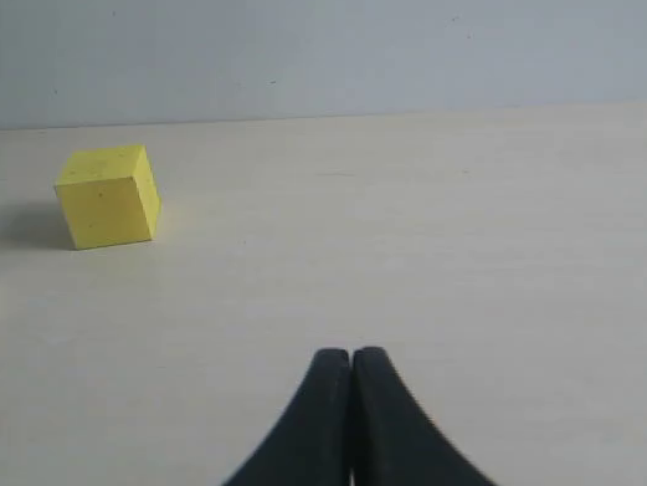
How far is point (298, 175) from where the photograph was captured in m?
0.580

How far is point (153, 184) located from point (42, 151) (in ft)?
0.684

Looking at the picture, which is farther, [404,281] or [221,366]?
[404,281]

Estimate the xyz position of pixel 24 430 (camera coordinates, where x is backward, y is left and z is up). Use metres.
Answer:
(-0.354, 0.167, -0.104)

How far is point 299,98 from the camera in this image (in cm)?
69.1

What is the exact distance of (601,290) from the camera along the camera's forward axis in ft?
1.351

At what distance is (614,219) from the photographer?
1.577 ft

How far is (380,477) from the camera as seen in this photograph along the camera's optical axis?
7.4cm

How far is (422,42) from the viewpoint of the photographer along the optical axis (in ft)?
2.116

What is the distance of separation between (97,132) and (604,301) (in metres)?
0.560

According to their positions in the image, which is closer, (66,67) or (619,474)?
(619,474)

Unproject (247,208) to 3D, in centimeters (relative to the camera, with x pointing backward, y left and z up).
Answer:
(-53.6, 6.6, 3.1)

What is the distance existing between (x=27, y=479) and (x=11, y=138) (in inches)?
19.25

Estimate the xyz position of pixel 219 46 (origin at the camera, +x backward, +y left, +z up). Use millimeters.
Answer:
(-665, 113, 213)

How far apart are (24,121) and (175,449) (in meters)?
0.548

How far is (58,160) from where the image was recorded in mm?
645

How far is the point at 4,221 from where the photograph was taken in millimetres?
550

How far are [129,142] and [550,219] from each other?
0.446 m

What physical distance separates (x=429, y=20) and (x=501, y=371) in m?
0.410

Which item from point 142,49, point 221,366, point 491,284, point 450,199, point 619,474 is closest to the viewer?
point 619,474

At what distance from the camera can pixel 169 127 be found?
701 mm

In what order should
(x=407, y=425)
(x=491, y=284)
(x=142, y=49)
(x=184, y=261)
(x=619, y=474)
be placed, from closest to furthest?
(x=407, y=425) < (x=619, y=474) < (x=491, y=284) < (x=184, y=261) < (x=142, y=49)

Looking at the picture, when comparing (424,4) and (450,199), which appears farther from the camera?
(424,4)
